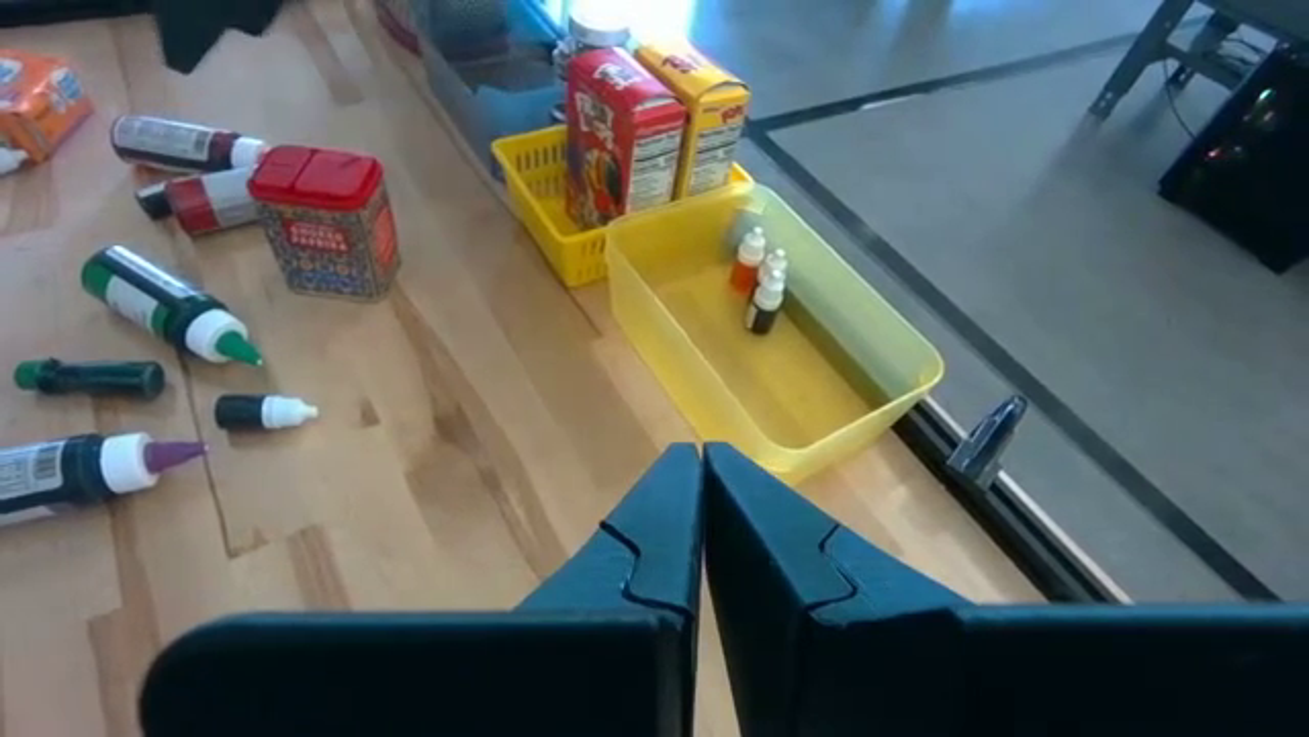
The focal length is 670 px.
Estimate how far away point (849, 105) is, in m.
2.316
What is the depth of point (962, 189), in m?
2.084
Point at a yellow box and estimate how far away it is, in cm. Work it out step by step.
Pixel: (706, 89)
Edge pixels: (684, 44), (723, 184)
Span in the image = √((723 - 684)² + (184 - 44)²) = 145 px
Physical span ≈ 9.0 cm
Distance = focal length · physical span / span in the image = 670 · 9.0 / 145 = 41.6 cm
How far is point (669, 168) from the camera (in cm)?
41.7
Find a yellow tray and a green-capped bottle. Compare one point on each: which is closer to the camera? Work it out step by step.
Yellow tray: at (792, 392), depth ≈ 42.0 cm
Green-capped bottle: at (144, 293), depth ≈ 36.5 cm
Depths: 36.5 < 42.0
Answer: green-capped bottle
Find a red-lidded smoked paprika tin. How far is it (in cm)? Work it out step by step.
Pixel: (316, 185)
Edge pixels: (307, 147), (343, 295)
Span in the image = √((343 - 307)² + (295 - 147)²) = 152 px
Physical span ≈ 8.8 cm
Distance = focal length · physical span / span in the image = 670 · 8.8 / 152 = 38.8 cm
